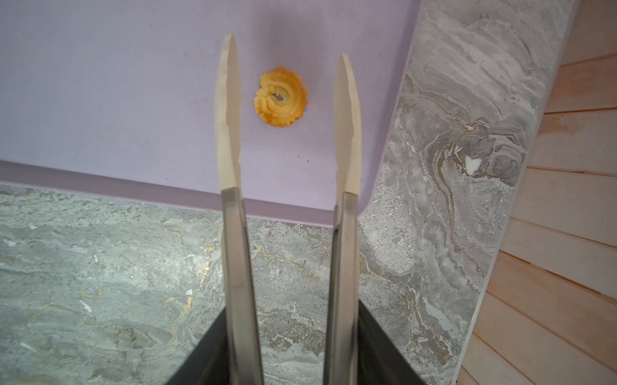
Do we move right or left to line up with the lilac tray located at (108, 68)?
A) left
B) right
A
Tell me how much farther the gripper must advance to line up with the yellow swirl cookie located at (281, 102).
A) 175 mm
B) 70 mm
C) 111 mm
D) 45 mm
C
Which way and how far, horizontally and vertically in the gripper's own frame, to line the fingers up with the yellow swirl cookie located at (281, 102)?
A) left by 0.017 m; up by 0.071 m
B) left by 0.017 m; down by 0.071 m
A
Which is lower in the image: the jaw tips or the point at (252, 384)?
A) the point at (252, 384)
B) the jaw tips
A
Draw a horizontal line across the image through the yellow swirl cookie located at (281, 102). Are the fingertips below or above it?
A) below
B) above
A
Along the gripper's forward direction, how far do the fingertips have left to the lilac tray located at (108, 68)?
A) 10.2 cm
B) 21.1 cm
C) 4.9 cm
A
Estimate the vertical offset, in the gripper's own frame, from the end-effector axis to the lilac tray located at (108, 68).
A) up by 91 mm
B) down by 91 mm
A
